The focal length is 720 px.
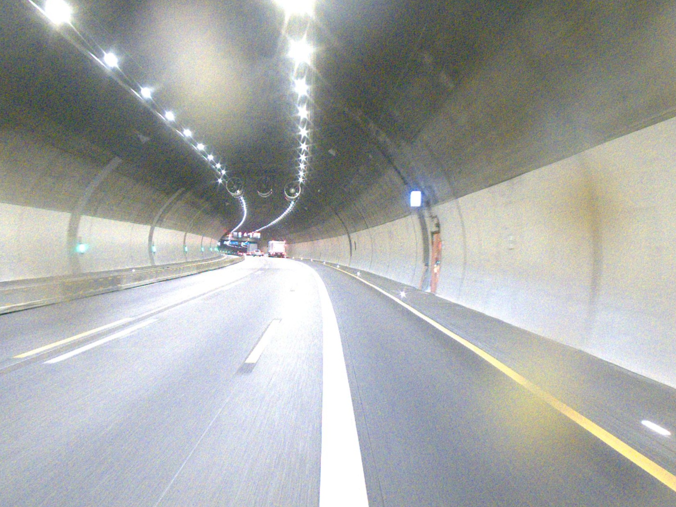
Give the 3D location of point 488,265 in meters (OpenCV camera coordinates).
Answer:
(3.87, 0.29, 18.37)

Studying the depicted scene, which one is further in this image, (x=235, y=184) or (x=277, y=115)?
(x=235, y=184)

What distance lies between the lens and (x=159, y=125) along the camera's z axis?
117 feet

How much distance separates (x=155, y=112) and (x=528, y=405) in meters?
27.9

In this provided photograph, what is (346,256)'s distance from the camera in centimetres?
7334

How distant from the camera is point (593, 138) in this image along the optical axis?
1058 centimetres

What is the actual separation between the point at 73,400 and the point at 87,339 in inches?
213

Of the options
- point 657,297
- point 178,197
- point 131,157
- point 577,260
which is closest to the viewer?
point 657,297

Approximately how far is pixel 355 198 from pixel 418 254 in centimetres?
1768

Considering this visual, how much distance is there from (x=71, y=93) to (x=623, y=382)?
2288cm

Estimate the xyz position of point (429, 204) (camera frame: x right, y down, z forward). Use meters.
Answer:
(3.31, -1.70, 25.97)

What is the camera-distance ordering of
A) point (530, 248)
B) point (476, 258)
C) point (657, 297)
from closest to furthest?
point (657, 297)
point (530, 248)
point (476, 258)

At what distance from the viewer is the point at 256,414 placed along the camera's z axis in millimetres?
6806

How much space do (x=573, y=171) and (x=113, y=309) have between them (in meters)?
12.1

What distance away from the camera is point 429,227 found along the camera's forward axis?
2745 cm

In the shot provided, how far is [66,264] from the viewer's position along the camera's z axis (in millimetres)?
36126

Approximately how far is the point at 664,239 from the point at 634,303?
117cm

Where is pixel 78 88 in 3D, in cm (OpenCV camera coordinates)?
(-928, -564, 2585)

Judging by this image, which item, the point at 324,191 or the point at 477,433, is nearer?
the point at 477,433

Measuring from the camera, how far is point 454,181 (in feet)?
67.1

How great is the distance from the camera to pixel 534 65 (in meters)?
11.1

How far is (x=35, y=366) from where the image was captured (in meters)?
9.39

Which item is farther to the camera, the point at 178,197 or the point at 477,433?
the point at 178,197
